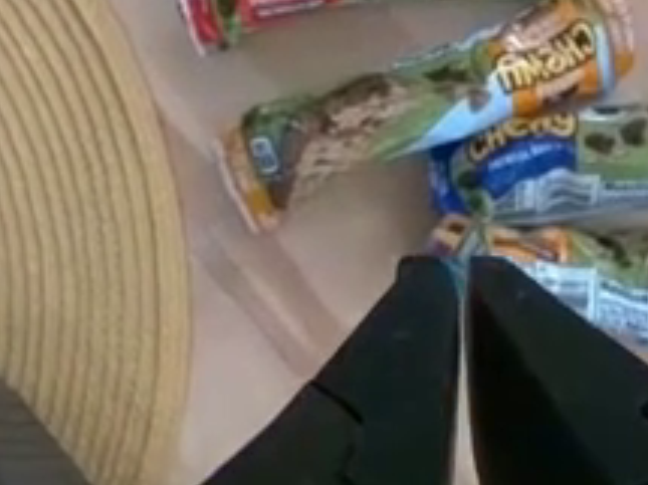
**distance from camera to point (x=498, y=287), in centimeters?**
about 9.6 centimeters

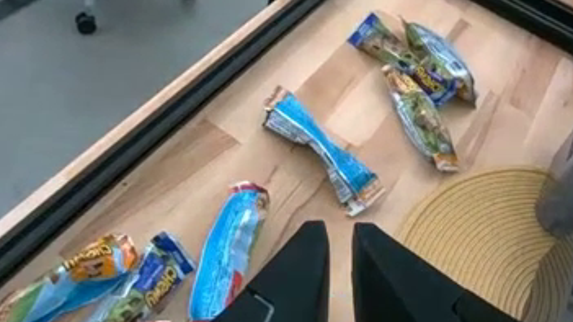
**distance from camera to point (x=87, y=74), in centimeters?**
about 157.2 centimeters

